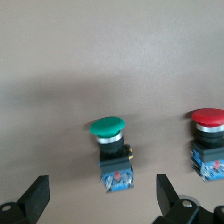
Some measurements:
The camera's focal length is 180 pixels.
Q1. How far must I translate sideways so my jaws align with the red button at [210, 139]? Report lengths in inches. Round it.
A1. About 4in to the right, I think.

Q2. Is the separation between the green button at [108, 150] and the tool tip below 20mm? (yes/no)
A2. no

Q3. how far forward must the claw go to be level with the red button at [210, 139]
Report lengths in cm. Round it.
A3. Approx. 3cm.

